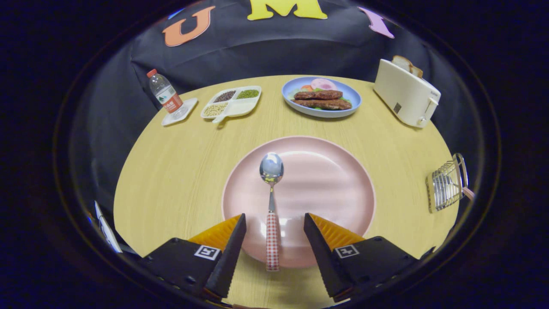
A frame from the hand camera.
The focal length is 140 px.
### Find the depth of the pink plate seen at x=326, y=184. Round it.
approximately 19 cm

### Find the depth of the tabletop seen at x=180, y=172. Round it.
approximately 23 cm

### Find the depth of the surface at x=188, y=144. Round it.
approximately 28 cm

